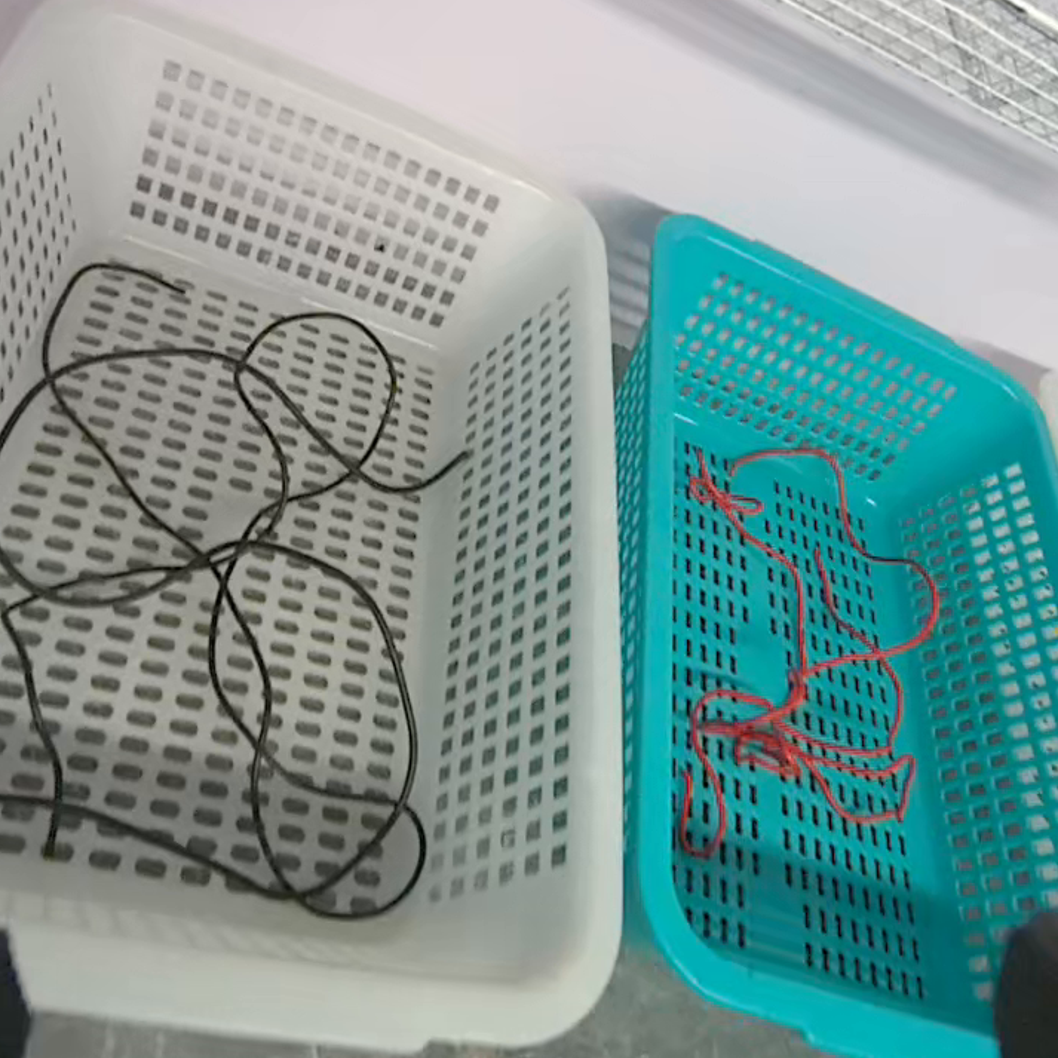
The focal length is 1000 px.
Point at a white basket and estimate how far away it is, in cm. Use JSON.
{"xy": [149, 144], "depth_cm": 46.3}
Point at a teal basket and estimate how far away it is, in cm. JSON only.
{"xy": [842, 929], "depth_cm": 46.0}
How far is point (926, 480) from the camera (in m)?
0.602
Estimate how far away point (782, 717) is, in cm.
50.4
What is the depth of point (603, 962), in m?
0.299
